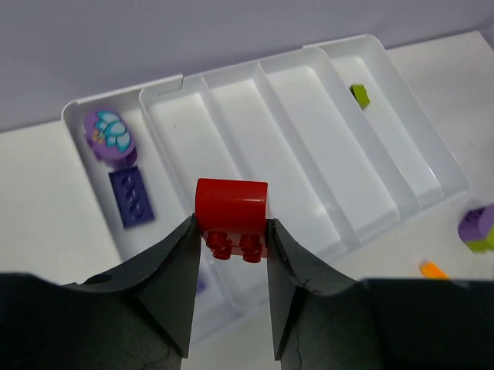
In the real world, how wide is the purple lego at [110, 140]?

roughly 41 mm

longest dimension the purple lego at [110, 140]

roughly 67 mm

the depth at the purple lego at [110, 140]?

roughly 310 mm

